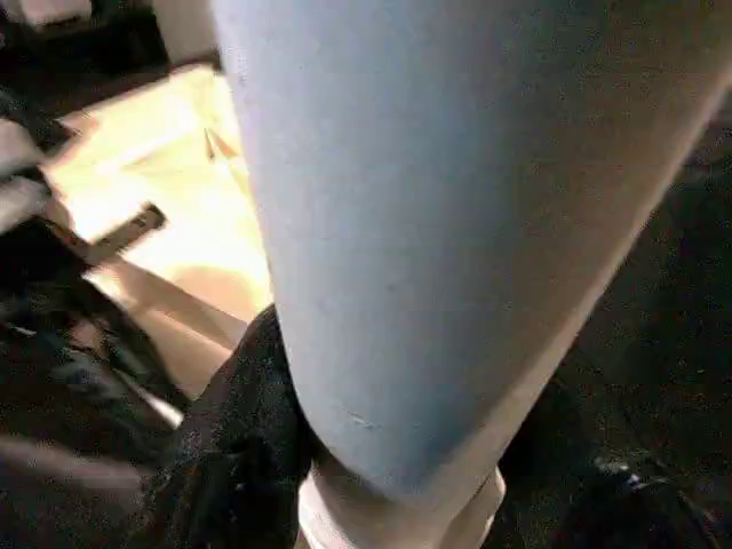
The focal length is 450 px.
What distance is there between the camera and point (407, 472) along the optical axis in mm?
77

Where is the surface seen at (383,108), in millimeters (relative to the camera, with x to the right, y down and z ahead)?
(1, -14, 38)

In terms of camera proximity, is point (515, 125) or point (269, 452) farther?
point (269, 452)

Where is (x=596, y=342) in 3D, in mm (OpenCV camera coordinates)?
(130, 39, 258)

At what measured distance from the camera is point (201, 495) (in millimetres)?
62

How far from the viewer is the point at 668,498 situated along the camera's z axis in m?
0.06

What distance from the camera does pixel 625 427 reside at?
0.07 m

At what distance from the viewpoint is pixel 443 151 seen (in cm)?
3.9

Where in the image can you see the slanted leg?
[434,228]

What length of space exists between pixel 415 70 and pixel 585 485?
2.62 inches

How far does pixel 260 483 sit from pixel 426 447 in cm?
2.7

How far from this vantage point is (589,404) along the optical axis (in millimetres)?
76

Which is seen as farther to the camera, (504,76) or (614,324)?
(614,324)

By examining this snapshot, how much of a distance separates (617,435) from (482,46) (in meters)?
0.06

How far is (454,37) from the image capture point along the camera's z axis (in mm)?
34

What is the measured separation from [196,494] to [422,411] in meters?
0.03

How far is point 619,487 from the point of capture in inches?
2.54
